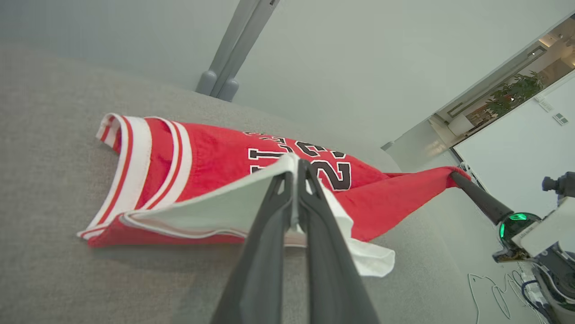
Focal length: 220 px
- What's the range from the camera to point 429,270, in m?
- ~0.449 metres.
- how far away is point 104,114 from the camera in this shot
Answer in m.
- ~0.226 metres.
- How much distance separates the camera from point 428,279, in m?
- ~0.428 metres.
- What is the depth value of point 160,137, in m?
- ~0.204 metres.
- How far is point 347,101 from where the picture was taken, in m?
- ~0.843 metres.
